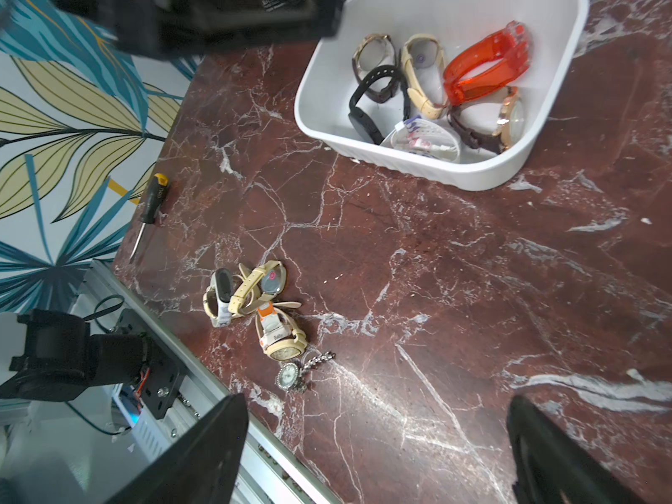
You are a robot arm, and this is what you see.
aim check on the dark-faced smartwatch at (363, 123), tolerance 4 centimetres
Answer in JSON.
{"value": false}

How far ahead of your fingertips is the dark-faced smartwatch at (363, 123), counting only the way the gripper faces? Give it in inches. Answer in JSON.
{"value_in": 9.7}

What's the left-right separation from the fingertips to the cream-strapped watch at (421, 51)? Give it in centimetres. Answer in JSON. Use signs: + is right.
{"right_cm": 5.1}

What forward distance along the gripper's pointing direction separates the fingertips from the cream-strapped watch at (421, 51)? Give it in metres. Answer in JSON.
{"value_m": 0.292}

